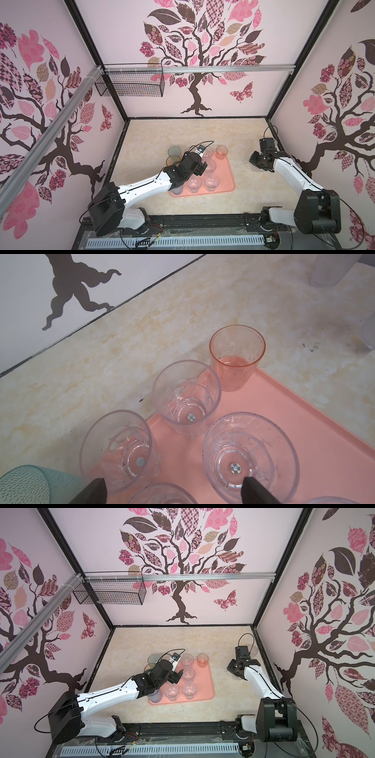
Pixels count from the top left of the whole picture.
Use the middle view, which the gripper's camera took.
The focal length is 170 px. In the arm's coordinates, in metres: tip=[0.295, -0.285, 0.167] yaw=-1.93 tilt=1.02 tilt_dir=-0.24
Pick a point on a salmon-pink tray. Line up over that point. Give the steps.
Salmon-pink tray: at (303, 432)
Going straight down, the gripper lands at: (184, 493)
Error right in the picture ~ 0.163 m
Error up in the picture ~ 0.071 m
Picture right, in the arm's axes = (cos(yaw), sin(yaw)) = (cos(-1.93), sin(-1.93)) = (-0.352, -0.936)
Picture up, in the arm's axes = (-sin(yaw), cos(yaw)) = (0.936, -0.352)
Move = error right * picture right + error up * picture up = 0.163 * (-0.352, -0.936) + 0.071 * (0.936, -0.352) = (0.009, -0.178) m
New position = tip + move = (0.295, -0.285) + (0.009, -0.178) = (0.304, -0.463) m
Distance to move = sqrt(0.009**2 + (-0.178)**2) = 0.178 m
Lined up before moving (within 0.02 m)? 0.178 >= 0.02, so no
